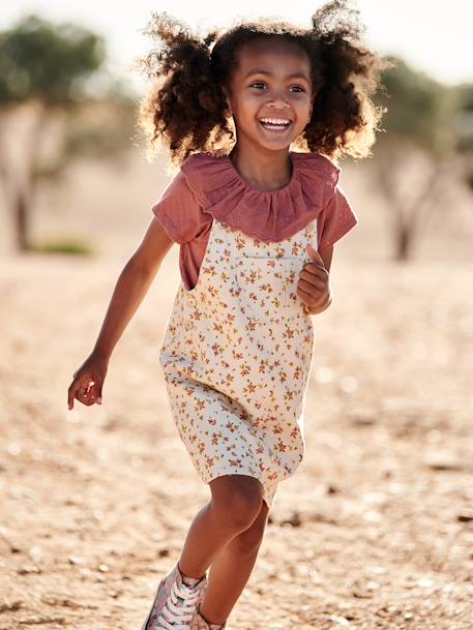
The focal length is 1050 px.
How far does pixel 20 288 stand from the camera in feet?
37.9

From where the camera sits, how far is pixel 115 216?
1718 inches

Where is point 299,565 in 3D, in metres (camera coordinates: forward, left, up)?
(4.22, -0.25, -1.01)

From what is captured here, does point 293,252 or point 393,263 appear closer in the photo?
point 293,252

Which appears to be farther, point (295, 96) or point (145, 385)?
point (145, 385)

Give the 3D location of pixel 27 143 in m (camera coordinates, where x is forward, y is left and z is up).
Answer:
(45.72, 9.14, 7.51)

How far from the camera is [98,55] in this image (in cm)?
2569

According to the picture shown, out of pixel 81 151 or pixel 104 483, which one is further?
pixel 81 151

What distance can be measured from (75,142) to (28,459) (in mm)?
22299

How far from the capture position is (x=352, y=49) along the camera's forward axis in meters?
3.48

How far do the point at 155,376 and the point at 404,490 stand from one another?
309cm

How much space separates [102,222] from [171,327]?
39190mm

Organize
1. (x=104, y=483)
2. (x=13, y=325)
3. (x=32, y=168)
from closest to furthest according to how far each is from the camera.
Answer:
(x=104, y=483) < (x=13, y=325) < (x=32, y=168)

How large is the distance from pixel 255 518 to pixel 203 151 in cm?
119

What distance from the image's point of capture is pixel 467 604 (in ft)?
11.7

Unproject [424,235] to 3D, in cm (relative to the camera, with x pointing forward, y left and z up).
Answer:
(4000, -721, 305)

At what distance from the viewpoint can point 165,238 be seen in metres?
3.11

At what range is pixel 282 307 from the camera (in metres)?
3.07

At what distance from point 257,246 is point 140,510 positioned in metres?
2.24

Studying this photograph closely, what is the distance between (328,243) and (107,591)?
1524 mm

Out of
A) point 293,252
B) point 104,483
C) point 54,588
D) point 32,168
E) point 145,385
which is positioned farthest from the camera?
point 32,168

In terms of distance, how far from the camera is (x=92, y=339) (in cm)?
900

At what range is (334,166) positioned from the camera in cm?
337
